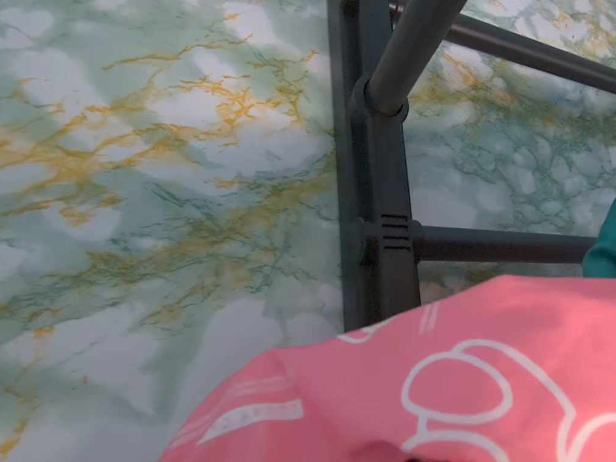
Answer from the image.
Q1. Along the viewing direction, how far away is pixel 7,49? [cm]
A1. Depth: 24.2 centimetres.

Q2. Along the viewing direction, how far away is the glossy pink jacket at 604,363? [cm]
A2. Depth: 8.4 centimetres.

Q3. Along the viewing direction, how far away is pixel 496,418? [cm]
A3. Depth: 7.9 centimetres.

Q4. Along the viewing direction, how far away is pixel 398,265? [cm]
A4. Depth: 21.1 centimetres.

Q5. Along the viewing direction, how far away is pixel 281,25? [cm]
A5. Depth: 28.8 centimetres.

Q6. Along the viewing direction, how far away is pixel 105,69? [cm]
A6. Depth: 25.0 centimetres.

